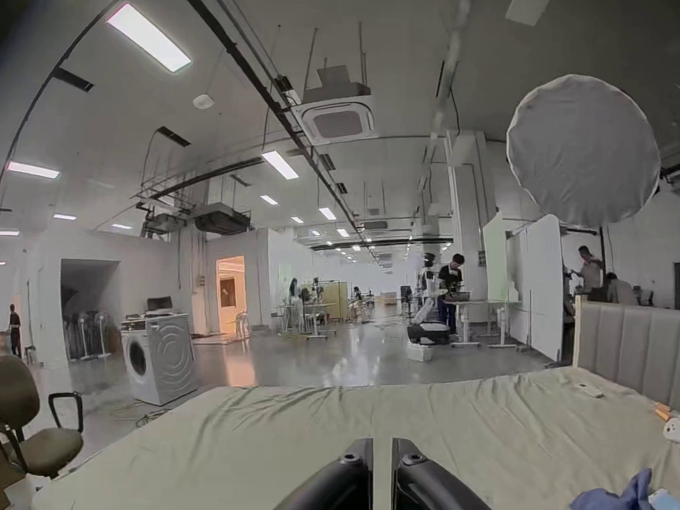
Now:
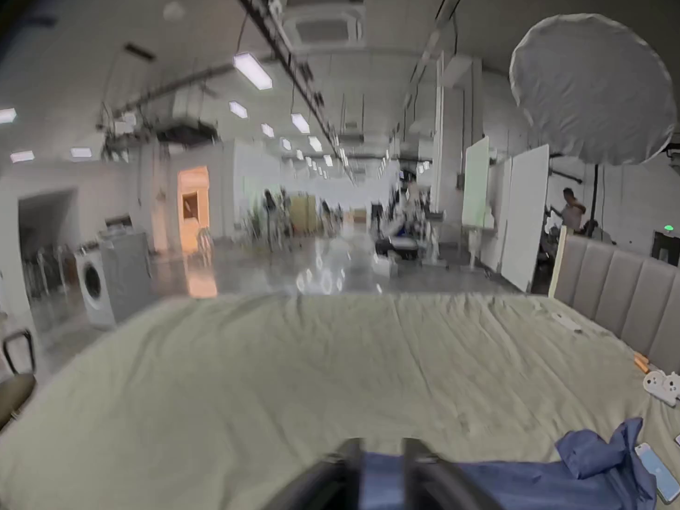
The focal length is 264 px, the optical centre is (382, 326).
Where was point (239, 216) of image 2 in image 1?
[275, 304]
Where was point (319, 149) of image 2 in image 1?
[346, 236]
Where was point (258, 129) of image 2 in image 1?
[288, 218]
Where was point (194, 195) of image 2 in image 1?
[231, 280]
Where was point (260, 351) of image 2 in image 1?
[309, 441]
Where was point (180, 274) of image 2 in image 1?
[220, 359]
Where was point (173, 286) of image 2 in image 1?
[214, 370]
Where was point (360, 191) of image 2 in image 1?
[389, 276]
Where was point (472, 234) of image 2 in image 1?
[500, 310]
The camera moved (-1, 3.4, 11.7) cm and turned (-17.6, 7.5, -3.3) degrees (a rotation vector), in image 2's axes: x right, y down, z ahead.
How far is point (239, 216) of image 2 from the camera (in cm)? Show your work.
Match in image 1: (275, 304)
Lens distortion: too large to triangulate
Depth ≈ 586.2 cm
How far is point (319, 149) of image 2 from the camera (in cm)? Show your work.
Match in image 1: (346, 236)
Lens distortion: too large to triangulate
Depth ≈ 631.0 cm
